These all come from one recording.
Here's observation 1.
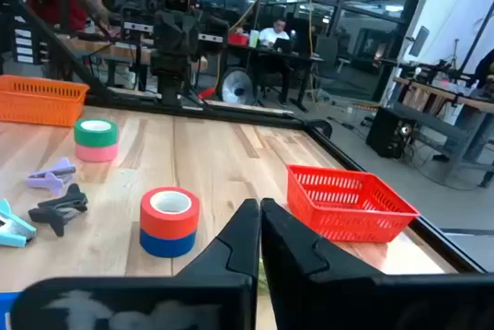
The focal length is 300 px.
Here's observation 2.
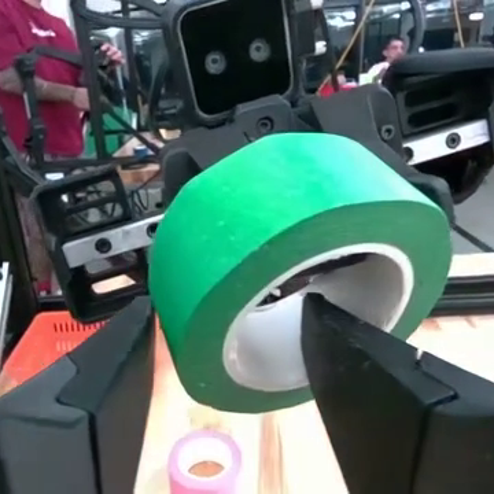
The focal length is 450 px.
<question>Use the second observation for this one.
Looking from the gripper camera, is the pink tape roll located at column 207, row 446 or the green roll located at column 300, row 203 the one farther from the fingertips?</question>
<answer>pink tape roll</answer>
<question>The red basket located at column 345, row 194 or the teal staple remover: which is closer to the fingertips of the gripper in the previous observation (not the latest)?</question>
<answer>teal staple remover</answer>
